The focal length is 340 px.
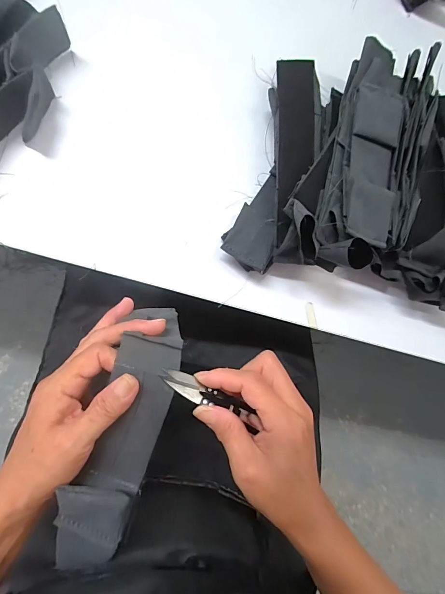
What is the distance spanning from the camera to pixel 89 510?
0.212 meters

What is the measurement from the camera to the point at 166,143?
0.366 meters

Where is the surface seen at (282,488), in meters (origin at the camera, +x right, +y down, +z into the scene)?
(0.038, 0.120, 0.213)

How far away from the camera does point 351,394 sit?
1.253 metres

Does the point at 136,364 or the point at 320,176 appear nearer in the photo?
the point at 136,364

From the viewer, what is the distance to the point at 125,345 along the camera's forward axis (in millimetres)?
239

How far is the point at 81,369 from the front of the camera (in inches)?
8.97

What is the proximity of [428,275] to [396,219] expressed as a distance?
7.5 centimetres

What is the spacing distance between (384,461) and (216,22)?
1407mm

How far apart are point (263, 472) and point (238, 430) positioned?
0.099ft

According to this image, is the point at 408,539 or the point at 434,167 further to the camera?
the point at 408,539

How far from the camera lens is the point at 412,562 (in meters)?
1.232

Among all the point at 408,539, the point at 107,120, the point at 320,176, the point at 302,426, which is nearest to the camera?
the point at 302,426

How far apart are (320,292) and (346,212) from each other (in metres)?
0.100

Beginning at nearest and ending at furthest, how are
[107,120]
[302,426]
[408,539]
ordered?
[302,426]
[107,120]
[408,539]

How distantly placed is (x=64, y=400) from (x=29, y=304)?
0.955 m

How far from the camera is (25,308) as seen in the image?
1034 millimetres

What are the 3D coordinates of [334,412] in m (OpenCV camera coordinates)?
(0.415, 0.428, 1.269)

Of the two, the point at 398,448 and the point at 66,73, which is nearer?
the point at 66,73

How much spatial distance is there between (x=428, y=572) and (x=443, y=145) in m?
1.557

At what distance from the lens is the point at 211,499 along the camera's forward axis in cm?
30.2

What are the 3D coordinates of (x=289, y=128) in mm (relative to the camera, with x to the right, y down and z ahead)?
(64, -161, 326)

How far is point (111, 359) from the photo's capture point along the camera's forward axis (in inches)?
9.22
